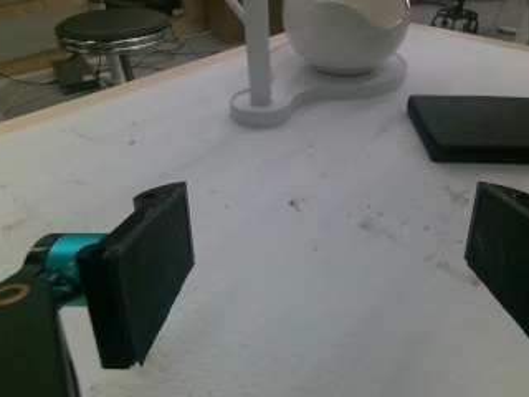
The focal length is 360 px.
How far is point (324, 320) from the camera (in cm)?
17.8
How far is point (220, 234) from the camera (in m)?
0.222
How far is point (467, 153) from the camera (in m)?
0.281
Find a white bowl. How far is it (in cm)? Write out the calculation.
Location: (344, 33)
Opposite edges: (288, 37), (404, 37)
Apparent size = 404 − 288 = 116 px
Actual size ≈ 11.9 cm
Distance from the camera = focal length × actual size / apparent size = 360 × 11.9 / 116 = 36.9 cm
